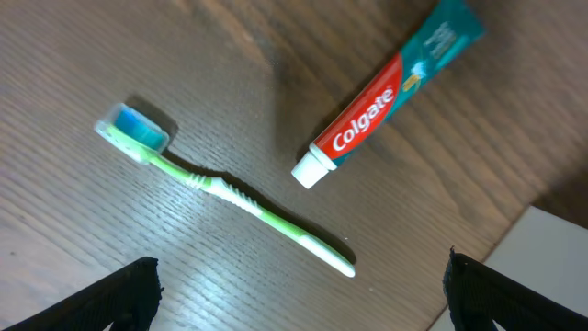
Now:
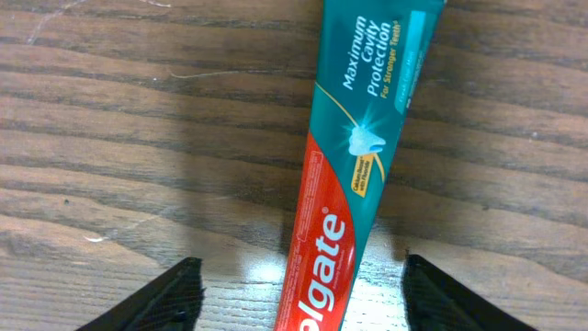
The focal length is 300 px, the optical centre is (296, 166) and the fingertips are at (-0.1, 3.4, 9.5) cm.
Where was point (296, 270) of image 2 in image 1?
[360, 105]
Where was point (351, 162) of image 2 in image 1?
[409, 74]
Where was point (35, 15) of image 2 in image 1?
out of view
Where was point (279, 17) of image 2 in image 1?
out of view
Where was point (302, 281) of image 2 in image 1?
[360, 111]
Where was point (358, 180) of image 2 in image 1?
[406, 84]
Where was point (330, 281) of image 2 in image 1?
[371, 118]
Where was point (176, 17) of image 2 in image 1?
out of view
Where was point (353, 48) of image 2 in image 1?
[435, 31]
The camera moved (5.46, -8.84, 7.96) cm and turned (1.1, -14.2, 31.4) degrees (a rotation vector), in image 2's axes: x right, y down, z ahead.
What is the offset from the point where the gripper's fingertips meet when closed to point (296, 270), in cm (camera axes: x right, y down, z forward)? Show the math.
Match in image 1: (360, 105)
Lens distortion: small
Corrected for the turn = (360, 105) rotated by (-1.1, 14.2, -31.4) degrees = (395, 60)
Shift in y = 60 − 270 = -210 px
Pixels from centre = 60 − 166 = -106 px
Depth = (focal length × move down − pixels from centre × move ahead) / shift = (300 × (-8.84) − (-106) × 7.96) / (-210) = (-2652 − (-843.76)) / (-210) = -1808.24 / (-210) = 8.6 cm
Right of the camera = (x − centre x) × depth / focal length = (296 − 296) × 8.6 / 300 = 0.0 cm
Down from the camera = (y − centre y) × depth / focal length = (270 − 166) × 8.6 / 300 = 3.0 cm
From the fingertips = (right, down, depth) − fingertips = (0.0, 3.0, 8.6) − (-0.1, 3.4, 9.5) = (0.1, -0.4, -0.9) cm
Between the fingers? yes
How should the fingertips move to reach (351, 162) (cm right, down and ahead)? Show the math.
Match in image 1: (409, 74)
Lens distortion: small
Corrected for the turn = (409, 74) rotated by (-1.1, 14.2, -31.4) degrees = (425, 0)
Shift in y = 0 − 162 = -162 px
Pixels from centre = 0 − 166 = -166 px
Depth = (focal length × move down − pixels from centre × move ahead) / shift = (300 × (-8.84) − (-166) × 7.96) / (-162) = (-2652 − (-1321.36)) / (-162) = -1330.64 / (-162) = 8.2 cm
Right of the camera = (x − centre x) × depth / focal length = (351 − 296) × 8.2 / 300 = 1.5 cm
Down from the camera = (y − centre y) × depth / focal length = (162 − 166) × 8.2 / 300 = -0.1 cm
From the fingertips = (right, down, depth) − fingertips = (1.5, -0.1, 8.2) − (-0.1, 3.4, 9.5) = (1.6, -3.5, -1.3) cm
Between the fingers? no
